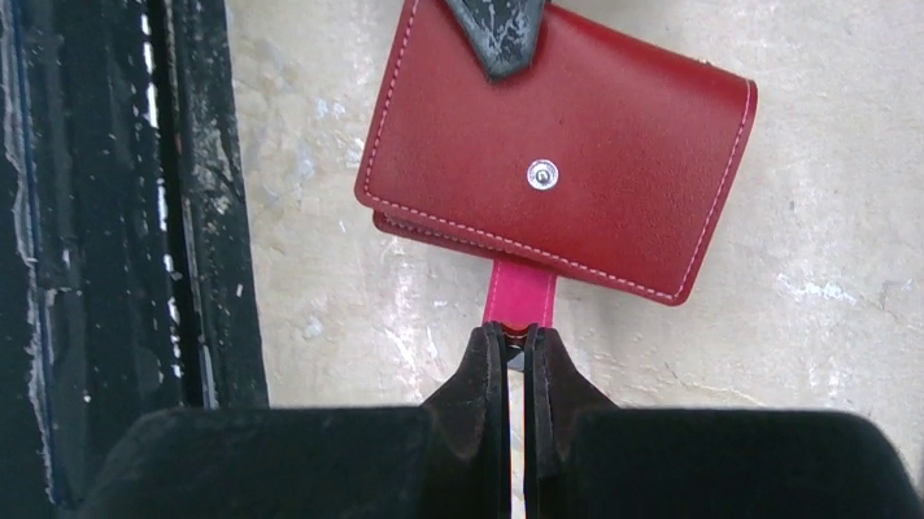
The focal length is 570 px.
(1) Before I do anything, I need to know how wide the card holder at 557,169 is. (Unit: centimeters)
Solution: About 7.0cm
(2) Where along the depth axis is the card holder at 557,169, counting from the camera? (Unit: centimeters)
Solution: About 16.0cm
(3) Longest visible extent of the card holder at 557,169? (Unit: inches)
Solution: About 4.0in
